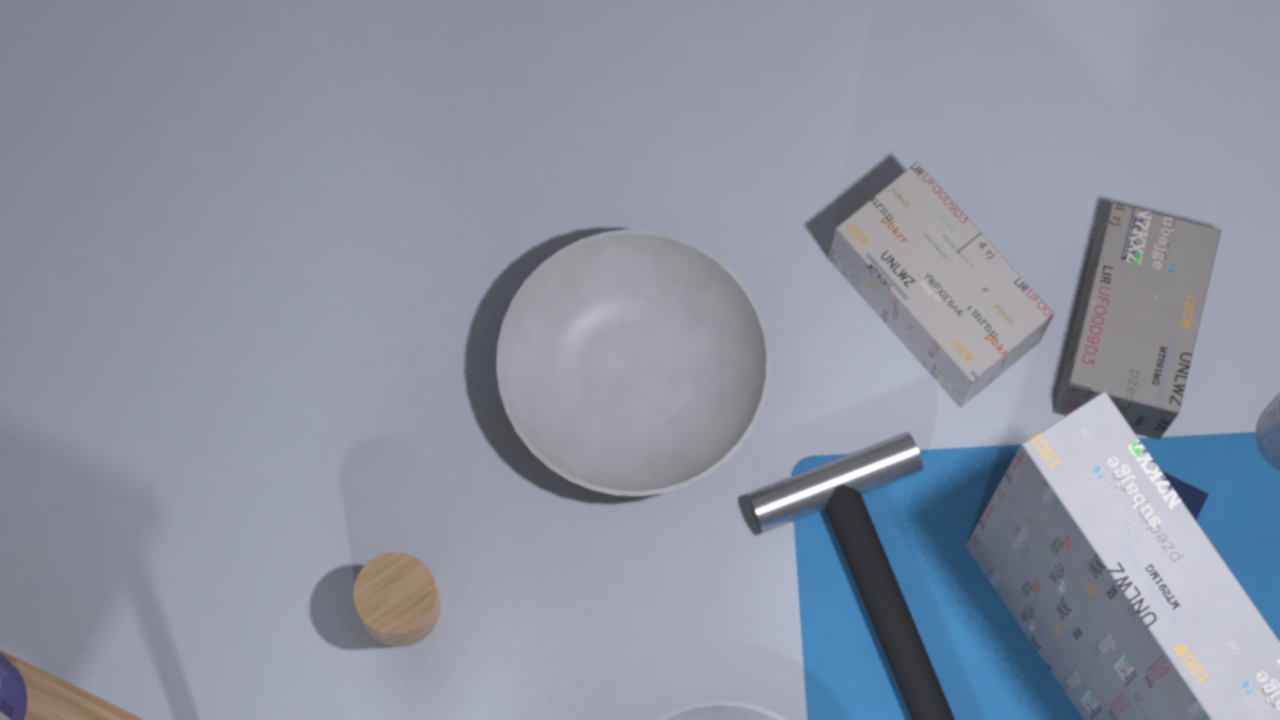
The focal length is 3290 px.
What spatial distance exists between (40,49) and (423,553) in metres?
0.423

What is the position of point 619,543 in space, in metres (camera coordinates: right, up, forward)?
(-0.013, -0.116, 2.081)

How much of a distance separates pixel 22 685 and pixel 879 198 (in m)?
0.605

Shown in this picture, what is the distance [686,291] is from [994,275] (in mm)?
199

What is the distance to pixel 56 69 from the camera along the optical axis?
7.070 ft

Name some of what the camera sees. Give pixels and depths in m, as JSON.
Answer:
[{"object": "box", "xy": [939, 284], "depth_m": 2.048}]

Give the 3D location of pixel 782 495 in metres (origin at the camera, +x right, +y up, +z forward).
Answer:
(0.089, -0.085, 2.062)

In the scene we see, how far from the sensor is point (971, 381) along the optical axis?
6.675 feet

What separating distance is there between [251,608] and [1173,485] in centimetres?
58.8

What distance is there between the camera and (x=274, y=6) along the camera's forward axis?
2167 millimetres

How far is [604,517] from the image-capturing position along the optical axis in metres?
2.085

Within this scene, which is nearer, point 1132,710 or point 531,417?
point 1132,710

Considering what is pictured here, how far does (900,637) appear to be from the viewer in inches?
80.40

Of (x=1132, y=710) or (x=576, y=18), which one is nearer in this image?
(x=1132, y=710)

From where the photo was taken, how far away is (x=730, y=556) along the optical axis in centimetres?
208.0

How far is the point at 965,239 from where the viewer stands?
6.744ft

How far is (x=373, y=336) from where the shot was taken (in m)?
2.113
